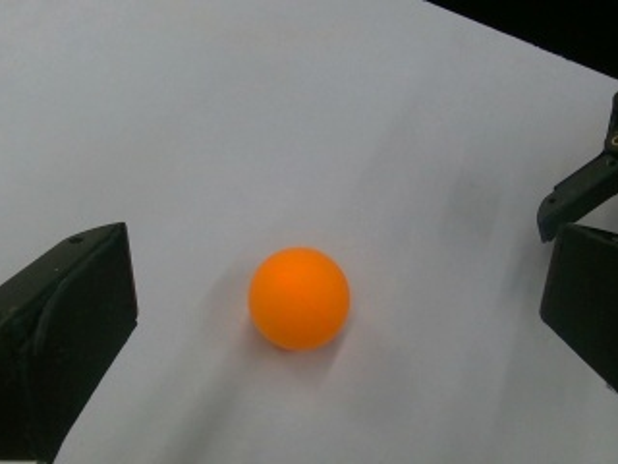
In this picture, how far from the camera is pixel [340, 70]? Answer in a sentence.
=> The image puts pixel [340, 70] at a depth of 278 millimetres.
What's the camera's distance to the ball at [300, 298]? Answer in a sentence.
=> Relative to the camera, the ball at [300, 298] sits at a depth of 150 millimetres.
How far does pixel [51, 319] lie from the point of view of this shot? Answer in a sentence.
=> Measured from the camera, pixel [51, 319] is 63 millimetres away.
Any idea how far the ball at [300, 298] is from pixel [516, 292]? Answer in a sentence.
=> The Euclidean distance from the ball at [300, 298] to pixel [516, 292] measures 122 millimetres.
I want the one farther from the camera, pixel [516, 292] or pixel [555, 60]. Answer in a sentence.
=> For pixel [516, 292] versus pixel [555, 60], the deeper object is pixel [555, 60].
